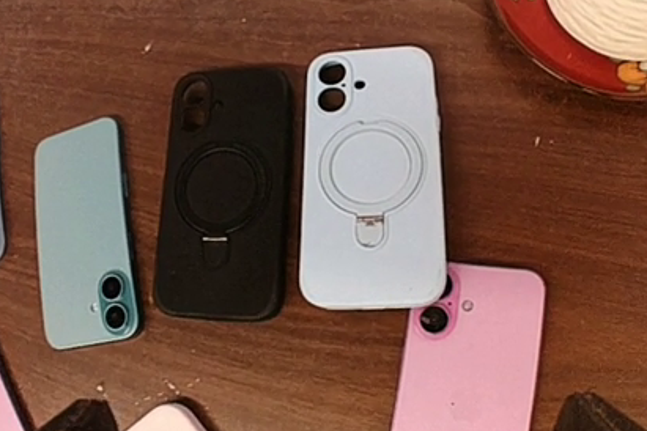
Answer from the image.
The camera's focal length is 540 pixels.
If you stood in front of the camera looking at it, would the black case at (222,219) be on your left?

no

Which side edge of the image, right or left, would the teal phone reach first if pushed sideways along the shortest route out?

left

